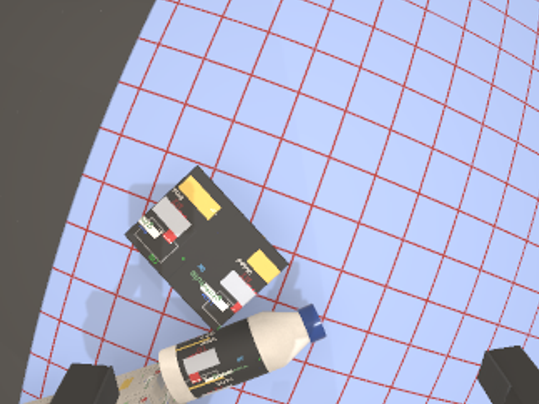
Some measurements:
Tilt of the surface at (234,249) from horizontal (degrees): 0
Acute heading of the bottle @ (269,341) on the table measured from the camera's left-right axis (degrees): 22
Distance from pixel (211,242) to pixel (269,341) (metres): 0.086
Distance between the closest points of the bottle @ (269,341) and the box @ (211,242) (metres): 0.007
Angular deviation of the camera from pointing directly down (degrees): 4
